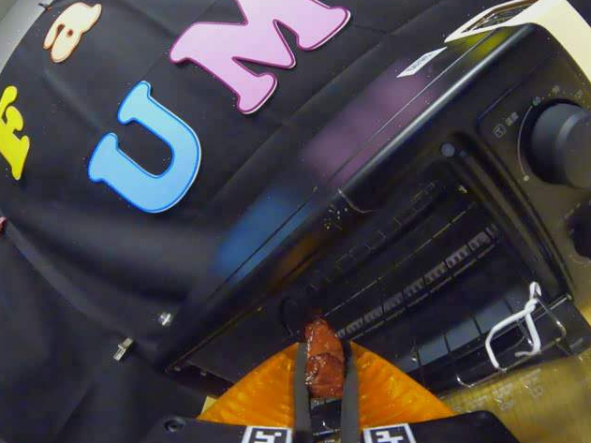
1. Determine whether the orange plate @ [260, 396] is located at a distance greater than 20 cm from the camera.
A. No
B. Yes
A.
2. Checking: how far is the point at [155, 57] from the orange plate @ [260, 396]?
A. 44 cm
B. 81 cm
B.
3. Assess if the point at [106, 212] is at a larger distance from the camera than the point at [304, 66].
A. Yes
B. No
A.
